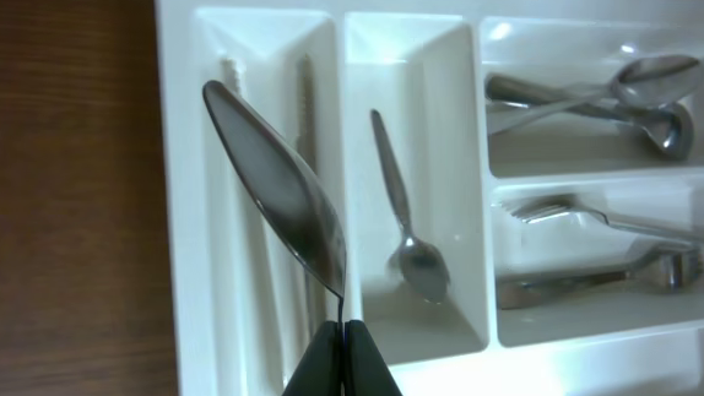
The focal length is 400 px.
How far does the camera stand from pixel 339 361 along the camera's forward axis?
0.253 feet

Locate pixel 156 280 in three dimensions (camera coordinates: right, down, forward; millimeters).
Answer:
(-120, 51, 241)

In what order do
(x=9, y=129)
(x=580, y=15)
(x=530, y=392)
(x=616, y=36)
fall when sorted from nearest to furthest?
(x=9, y=129) < (x=580, y=15) < (x=616, y=36) < (x=530, y=392)

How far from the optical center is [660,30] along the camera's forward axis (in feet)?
0.882

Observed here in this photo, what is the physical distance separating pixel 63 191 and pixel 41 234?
0.028m

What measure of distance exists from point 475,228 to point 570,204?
0.103 m

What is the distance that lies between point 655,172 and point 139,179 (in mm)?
333

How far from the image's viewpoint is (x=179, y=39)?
0.204m

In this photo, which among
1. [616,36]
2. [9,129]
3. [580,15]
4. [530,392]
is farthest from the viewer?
[530,392]

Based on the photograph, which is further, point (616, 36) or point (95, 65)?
point (616, 36)

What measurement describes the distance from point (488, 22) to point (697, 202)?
0.245 metres

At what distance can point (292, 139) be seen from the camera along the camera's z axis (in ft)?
0.857

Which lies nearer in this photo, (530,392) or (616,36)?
(616,36)

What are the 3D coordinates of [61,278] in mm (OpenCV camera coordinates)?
(-172, 48, 230)

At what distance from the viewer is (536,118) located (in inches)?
11.28

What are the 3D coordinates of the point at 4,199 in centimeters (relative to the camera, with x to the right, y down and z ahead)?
(-20.1, 0.1, 22.5)

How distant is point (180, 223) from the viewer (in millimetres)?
200

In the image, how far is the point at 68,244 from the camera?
0.759ft

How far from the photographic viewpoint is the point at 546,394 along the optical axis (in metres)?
0.296

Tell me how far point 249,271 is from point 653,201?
0.316m

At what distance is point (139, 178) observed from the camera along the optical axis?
24.1 centimetres

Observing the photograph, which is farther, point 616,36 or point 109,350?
point 616,36

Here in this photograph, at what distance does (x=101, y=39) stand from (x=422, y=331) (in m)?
0.268
